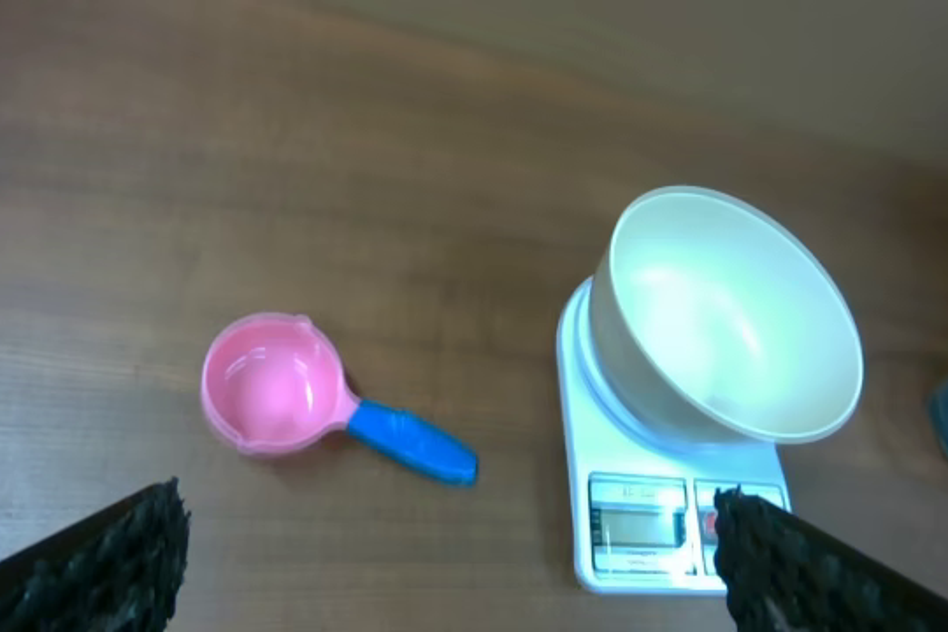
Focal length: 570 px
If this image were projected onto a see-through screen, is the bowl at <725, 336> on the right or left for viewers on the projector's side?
right
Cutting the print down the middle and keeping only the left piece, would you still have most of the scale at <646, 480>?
no
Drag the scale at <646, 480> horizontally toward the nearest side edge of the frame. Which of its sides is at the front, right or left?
right
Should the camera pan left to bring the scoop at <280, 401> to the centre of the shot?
yes
